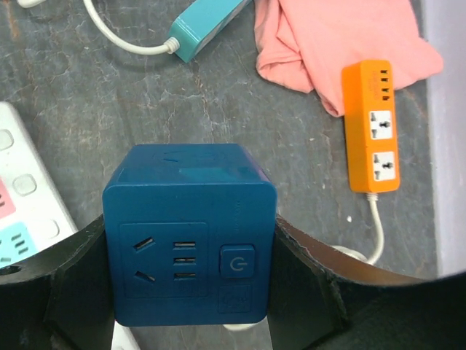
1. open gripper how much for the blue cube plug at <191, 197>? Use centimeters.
roughly 5.7 cm
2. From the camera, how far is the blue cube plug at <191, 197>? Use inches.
Estimated at 4.0 in.
